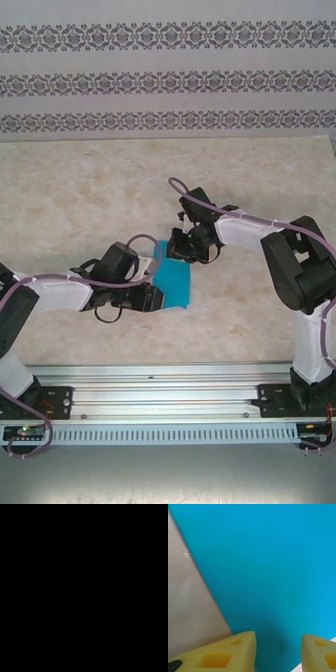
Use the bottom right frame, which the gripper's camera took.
| range to the paper at (271,552) from gripper tips | 0.05 meters. |
